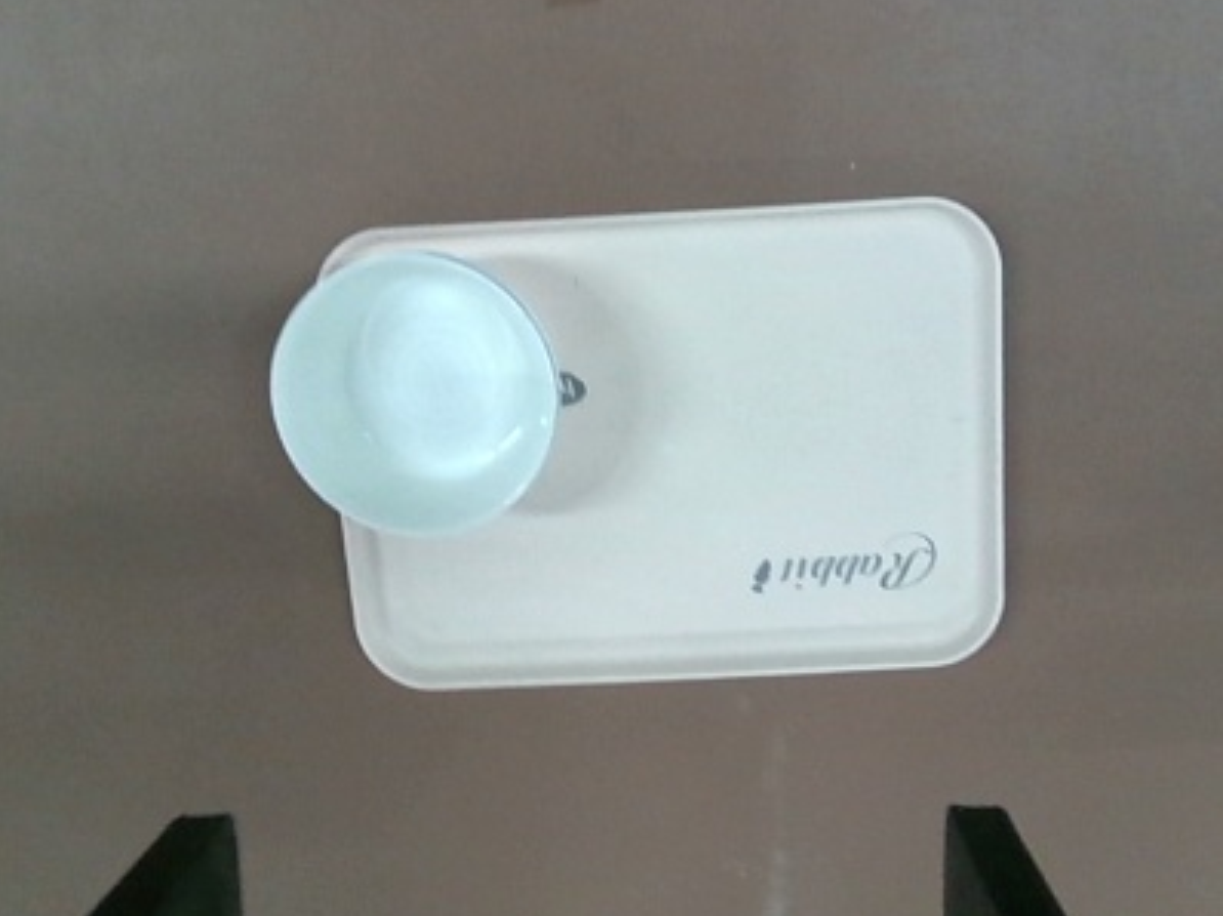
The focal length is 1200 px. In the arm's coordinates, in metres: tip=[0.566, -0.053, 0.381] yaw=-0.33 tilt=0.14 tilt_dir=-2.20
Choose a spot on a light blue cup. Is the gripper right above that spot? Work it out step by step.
Light blue cup: pixel (413, 382)
Going straight down, the gripper lands at: (685, 329)
Offset right in the picture ≈ -0.121 m
Offset up in the picture ≈ -0.019 m
Picture right, in the arm's axes = (cos(yaw), sin(yaw)) = (cos(-0.33), sin(-0.33)) = (0.946, -0.324)
Picture up, in the arm's axes = (-sin(yaw), cos(yaw)) = (0.324, 0.946)
Move = offset right × picture right + offset up × picture up = -0.121 × (0.946, -0.324) + (-0.019) × (0.324, 0.946) = (-0.121, 0.021) m
Target = tip + move = (0.566, -0.053) + (-0.121, 0.021) = (0.445, -0.032) m
Distance to move = √((-0.121)² + 0.021²) = 0.123 m
Lined up (within 0.02 m)? 0.123 ≥ 0.02, so no
